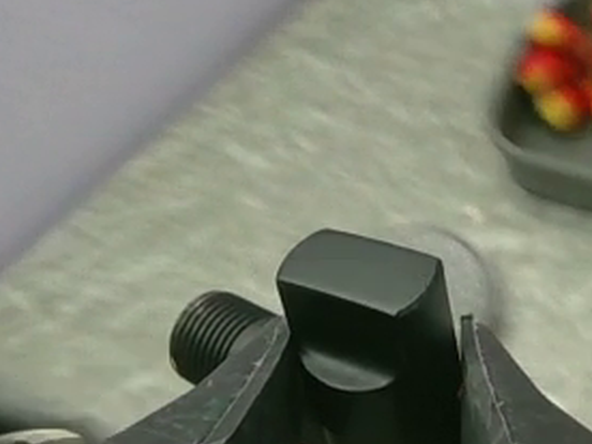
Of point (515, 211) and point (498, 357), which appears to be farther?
point (515, 211)

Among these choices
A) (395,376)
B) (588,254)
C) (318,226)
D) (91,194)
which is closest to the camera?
(395,376)

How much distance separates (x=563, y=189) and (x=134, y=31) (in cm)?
43.8

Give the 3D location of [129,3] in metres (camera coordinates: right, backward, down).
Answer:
(-0.153, -0.819, -0.204)

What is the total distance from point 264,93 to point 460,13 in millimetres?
220

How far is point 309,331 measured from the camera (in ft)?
0.415

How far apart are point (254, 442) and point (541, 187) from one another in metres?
0.585

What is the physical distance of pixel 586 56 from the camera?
698mm

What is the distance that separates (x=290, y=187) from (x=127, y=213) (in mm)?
150

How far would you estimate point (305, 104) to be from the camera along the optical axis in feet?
2.724

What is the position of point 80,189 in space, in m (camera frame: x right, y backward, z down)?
(-0.205, -0.848, -0.031)

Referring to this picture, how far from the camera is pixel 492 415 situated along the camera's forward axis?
0.098m

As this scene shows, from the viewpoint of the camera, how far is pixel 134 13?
82.7 cm

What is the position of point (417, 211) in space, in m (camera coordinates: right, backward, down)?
(0.102, -0.700, -0.009)

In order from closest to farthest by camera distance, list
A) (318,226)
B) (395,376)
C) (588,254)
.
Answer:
(395,376) < (588,254) < (318,226)

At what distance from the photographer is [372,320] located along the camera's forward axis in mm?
118

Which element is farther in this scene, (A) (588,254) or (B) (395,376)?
(A) (588,254)

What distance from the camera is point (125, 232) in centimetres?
77.1

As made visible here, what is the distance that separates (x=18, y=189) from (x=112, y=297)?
15.4 cm

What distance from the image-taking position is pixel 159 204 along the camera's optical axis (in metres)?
0.784

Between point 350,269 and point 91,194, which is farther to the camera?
point 91,194

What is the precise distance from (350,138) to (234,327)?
65.0 centimetres

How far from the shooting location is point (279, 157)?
0.787m
